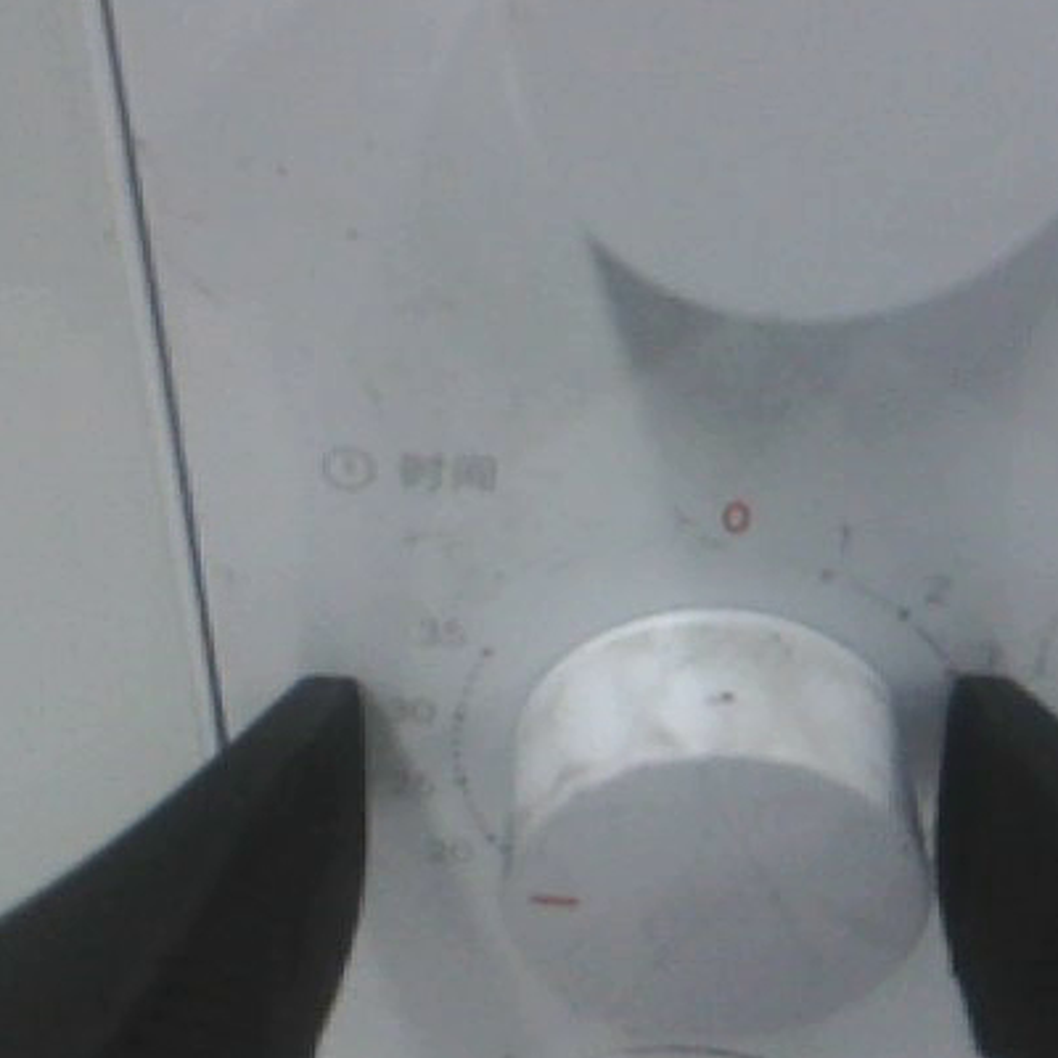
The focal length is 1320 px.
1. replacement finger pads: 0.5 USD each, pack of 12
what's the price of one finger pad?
0.5 USD
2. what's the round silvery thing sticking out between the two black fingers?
a control knob
3. what depth is the timer knob near x=707, y=818 at
Use a full sentence.
The image puts the timer knob near x=707, y=818 at a depth of 10.6cm.
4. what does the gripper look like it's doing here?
gripping or turning a timer knob
5. How wide is the timer knob near x=707, y=818, for grasping purposes? Tell me briefly.
The timer knob near x=707, y=818 measures 3.4cm across.
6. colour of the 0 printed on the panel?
red
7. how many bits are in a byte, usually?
8
